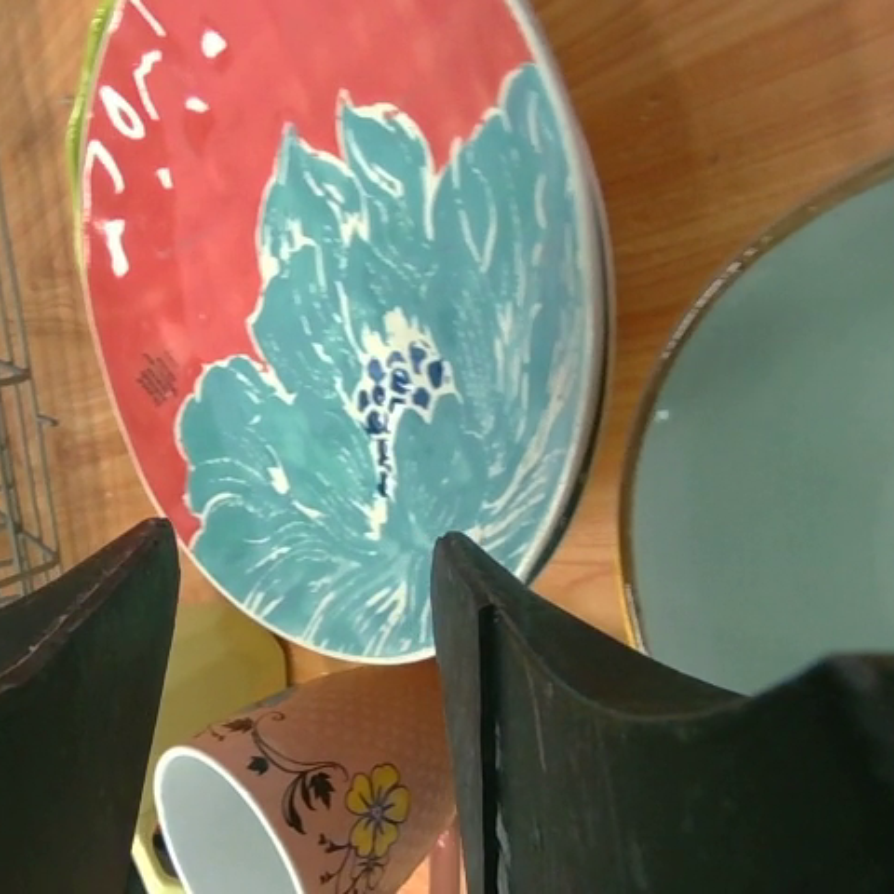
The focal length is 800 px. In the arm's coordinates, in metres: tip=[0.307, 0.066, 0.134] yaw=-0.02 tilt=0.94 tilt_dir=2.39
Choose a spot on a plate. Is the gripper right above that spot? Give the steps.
Plate: at (332, 176)
Spot straight below the gripper: (492, 462)
Error right in the picture ≈ -0.061 m
Error up in the picture ≈ 0.066 m
Picture right, in the arm's axes = (cos(yaw), sin(yaw)) = (cos(-0.02), sin(-0.02)) = (1.000, -0.020)
Picture up, in the arm's axes = (-sin(yaw), cos(yaw)) = (0.020, 1.000)
Move = error right × picture right + error up × picture up = -0.061 × (1.000, -0.020) + 0.066 × (0.020, 1.000) = (-0.060, 0.067) m
New position = tip + move = (0.307, 0.066) + (-0.060, 0.067) = (0.247, 0.133) m
Length of the move = √((-0.060)² + 0.067²) = 0.090 m
Lined up (within 0.02 m)? 0.090 ≥ 0.02, so no
